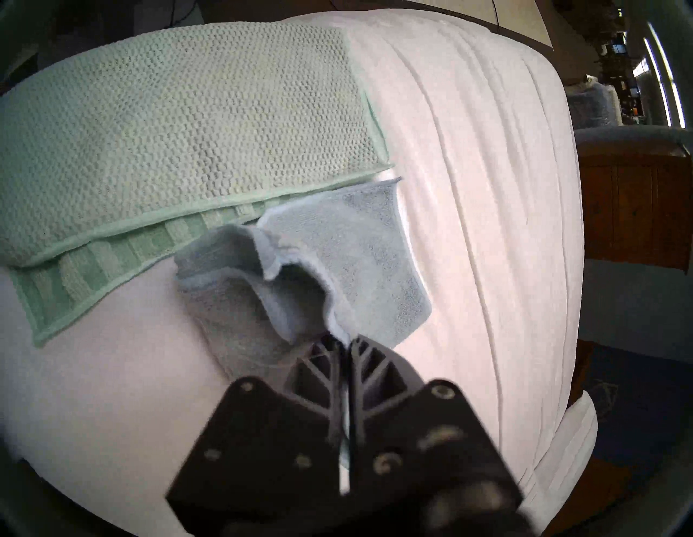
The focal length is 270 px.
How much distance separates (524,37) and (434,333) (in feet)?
11.27

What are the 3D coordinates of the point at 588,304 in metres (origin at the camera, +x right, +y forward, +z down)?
(1.938, 1.773, 0.324)

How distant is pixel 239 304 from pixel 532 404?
27.39 inches

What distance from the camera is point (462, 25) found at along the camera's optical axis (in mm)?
335

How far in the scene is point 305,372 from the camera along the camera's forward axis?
0.09 m

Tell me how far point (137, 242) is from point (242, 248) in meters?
0.07

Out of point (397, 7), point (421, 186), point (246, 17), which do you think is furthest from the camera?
point (397, 7)

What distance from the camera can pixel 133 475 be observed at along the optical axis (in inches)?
4.88

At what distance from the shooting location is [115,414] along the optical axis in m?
0.12

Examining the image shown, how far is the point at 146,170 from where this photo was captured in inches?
4.91

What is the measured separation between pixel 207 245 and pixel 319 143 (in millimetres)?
110

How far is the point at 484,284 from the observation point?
0.32 meters

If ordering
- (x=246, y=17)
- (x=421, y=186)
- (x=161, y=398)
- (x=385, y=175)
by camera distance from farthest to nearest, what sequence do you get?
(x=246, y=17) → (x=421, y=186) → (x=385, y=175) → (x=161, y=398)

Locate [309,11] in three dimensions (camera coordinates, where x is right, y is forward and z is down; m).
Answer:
(-0.135, 0.903, -1.016)

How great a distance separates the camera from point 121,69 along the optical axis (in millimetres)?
119

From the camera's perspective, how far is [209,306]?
12.9 cm

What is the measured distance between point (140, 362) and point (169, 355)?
16mm

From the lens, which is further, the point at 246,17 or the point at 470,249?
the point at 246,17

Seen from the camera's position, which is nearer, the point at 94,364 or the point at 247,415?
the point at 247,415

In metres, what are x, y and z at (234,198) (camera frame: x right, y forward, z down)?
(-0.064, 0.150, -0.038)

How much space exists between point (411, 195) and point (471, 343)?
0.21 meters

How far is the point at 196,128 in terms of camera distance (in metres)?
0.14
